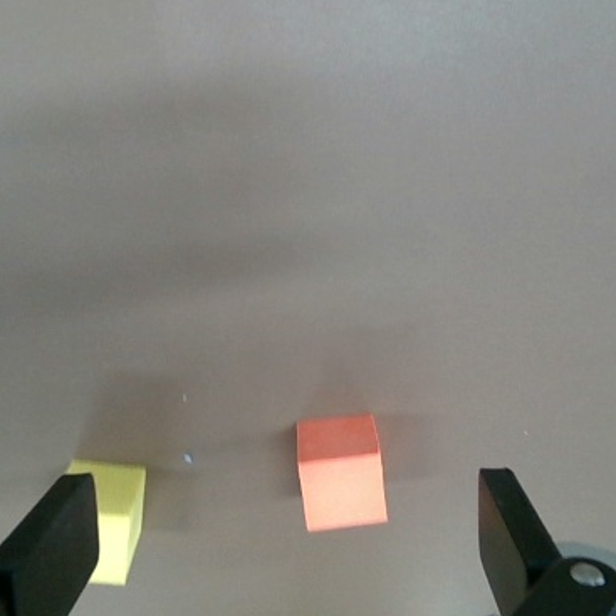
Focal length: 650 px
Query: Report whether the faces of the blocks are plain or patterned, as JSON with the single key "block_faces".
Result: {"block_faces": "plain"}
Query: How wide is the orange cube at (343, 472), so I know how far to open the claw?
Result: It measures about 0.062 meters.
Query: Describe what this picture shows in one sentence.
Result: A yellow block and an orange-red block sit on a plain grey surface, with the dark jaws of a gripper at the bottom left and bottom right.
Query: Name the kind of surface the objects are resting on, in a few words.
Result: A smooth, plain grey surface
